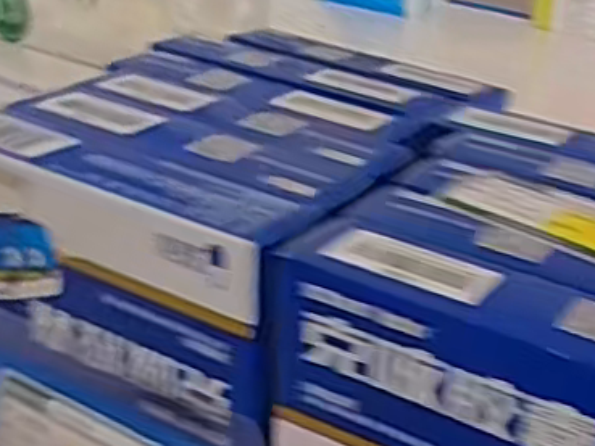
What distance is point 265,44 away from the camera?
0.46 m

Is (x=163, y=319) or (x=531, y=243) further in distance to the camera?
(x=163, y=319)

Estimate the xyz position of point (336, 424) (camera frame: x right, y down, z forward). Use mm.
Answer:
(11, 58, 268)

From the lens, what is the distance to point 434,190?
0.981ft

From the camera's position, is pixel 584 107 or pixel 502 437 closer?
pixel 502 437

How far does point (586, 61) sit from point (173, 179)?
57.9 cm

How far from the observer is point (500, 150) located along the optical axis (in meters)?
0.33

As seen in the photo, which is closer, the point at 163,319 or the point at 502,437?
the point at 502,437

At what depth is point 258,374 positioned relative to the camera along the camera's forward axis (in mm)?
282

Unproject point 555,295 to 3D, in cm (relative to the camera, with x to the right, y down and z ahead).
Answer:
(6.7, 1.9, 23.6)

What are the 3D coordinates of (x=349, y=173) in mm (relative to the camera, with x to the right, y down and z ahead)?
(17, -16, 314)

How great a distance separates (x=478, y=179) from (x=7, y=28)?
0.54m

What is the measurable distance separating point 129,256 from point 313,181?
0.203 ft

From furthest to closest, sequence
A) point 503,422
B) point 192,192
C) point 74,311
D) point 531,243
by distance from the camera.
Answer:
1. point 74,311
2. point 192,192
3. point 531,243
4. point 503,422

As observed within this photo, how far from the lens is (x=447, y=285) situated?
24.2cm

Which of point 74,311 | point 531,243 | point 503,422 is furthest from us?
point 74,311

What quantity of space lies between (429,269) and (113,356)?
0.12 metres

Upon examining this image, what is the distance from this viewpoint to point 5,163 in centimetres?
31.6

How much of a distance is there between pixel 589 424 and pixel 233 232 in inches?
4.45

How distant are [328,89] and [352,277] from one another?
162 millimetres

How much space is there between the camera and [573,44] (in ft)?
2.61

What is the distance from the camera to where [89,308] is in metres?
0.32

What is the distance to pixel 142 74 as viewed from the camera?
40.5 centimetres
